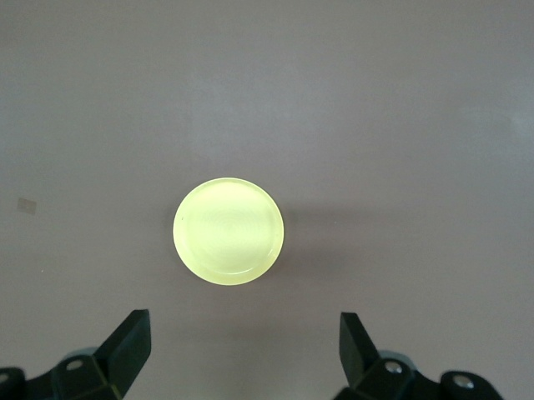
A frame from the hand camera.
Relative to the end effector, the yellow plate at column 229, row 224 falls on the left.
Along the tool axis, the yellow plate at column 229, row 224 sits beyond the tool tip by 0.392 meters.
